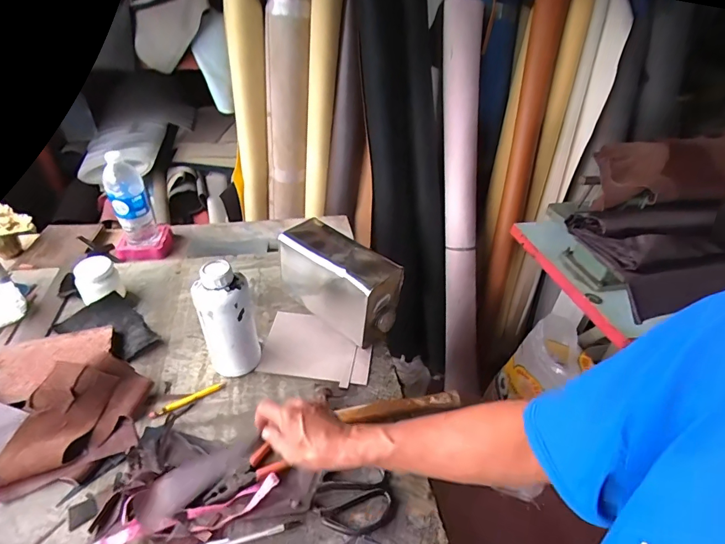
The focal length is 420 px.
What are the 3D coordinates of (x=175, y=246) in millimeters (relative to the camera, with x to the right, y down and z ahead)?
(-485, -65, 1089)

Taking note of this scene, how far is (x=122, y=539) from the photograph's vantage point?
0.537 meters

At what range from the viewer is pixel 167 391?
29.32 inches

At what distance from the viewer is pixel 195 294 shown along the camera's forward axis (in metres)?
0.671

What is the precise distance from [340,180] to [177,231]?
0.645 m

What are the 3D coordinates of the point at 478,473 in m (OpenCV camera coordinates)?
(0.120, 0.209, 0.435)

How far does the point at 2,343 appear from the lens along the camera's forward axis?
80.5cm

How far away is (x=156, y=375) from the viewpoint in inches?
30.10

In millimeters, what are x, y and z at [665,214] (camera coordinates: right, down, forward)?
(672, -128, 931)

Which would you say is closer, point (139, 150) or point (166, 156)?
point (139, 150)

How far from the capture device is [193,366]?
785 millimetres

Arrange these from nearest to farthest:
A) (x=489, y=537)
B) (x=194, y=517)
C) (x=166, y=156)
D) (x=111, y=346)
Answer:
(x=194, y=517) < (x=111, y=346) < (x=489, y=537) < (x=166, y=156)

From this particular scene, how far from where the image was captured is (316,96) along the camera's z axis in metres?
1.545

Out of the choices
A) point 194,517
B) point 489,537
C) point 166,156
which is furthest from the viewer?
point 166,156

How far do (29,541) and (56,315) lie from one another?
1.497 ft

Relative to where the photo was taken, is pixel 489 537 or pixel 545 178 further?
pixel 545 178

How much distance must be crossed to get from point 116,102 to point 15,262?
116.5 cm

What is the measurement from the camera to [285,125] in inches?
63.15

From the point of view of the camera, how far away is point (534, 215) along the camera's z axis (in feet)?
6.212

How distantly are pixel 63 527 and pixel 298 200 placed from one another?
1261 millimetres

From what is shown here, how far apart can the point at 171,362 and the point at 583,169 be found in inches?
70.83

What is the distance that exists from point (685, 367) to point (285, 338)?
2.300 ft

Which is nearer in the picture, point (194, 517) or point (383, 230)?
point (194, 517)
